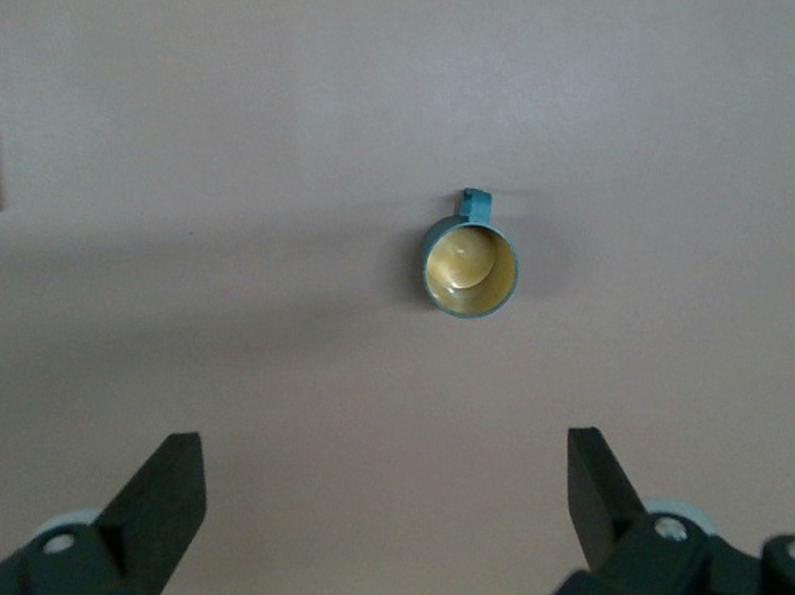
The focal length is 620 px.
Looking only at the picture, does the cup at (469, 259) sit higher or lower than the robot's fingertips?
higher
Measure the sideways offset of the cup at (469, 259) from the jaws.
right: 54mm
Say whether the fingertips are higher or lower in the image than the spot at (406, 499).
higher
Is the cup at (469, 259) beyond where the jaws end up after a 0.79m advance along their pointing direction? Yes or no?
no
